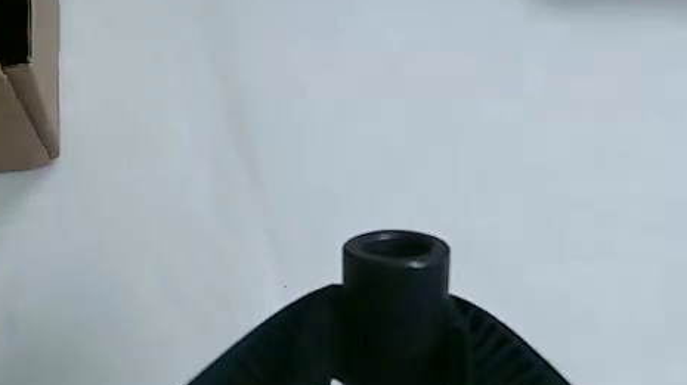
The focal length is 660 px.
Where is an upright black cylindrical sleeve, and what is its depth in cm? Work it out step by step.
Position in the image: (393, 307)
Opposite edges: (339, 336), (450, 345)
Apparent span = √((450 − 339)² + (345 − 336)²) = 111 px
Actual span ≈ 2.1 cm
Depth = focal length × actual span ÷ apparent span = 660 × 2.1 ÷ 111 = 12.5 cm
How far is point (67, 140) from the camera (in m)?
0.273
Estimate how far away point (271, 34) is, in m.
0.319
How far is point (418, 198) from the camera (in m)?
0.298
